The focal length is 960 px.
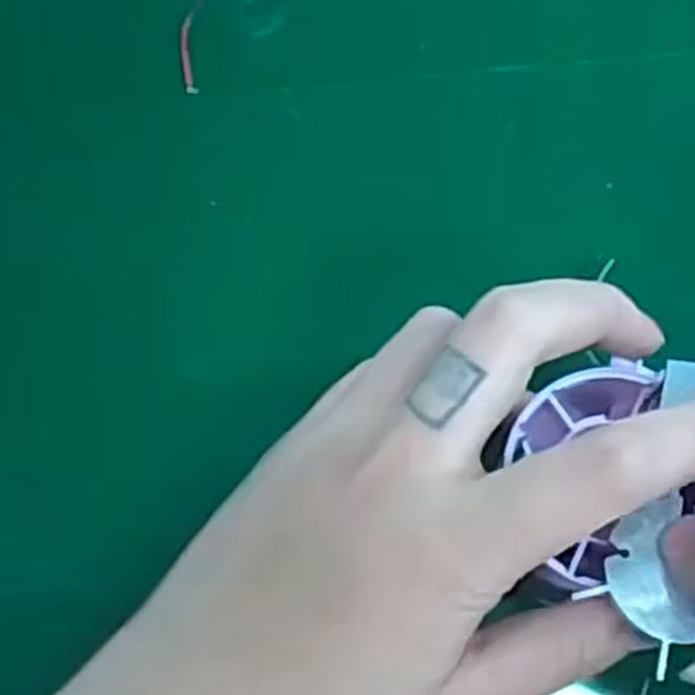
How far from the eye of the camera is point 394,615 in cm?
19.5

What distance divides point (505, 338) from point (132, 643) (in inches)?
4.31

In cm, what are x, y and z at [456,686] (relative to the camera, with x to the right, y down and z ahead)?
(2.4, 7.5, 20.6)

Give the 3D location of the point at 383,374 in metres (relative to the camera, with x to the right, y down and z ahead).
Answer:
(0.009, 0.007, 0.236)

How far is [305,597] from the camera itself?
0.671 feet

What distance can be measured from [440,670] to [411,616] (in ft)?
0.054

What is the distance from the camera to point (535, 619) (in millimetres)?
219

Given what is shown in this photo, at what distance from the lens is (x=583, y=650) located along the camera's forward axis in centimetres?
21.5

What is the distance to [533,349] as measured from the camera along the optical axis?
0.683ft

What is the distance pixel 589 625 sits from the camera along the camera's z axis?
0.218 metres

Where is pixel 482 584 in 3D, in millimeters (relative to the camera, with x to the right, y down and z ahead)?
(28, 49, 195)

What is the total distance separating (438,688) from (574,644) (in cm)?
3.6

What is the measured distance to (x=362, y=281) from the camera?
622 mm

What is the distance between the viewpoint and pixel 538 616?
220mm

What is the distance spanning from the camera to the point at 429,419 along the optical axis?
208 millimetres
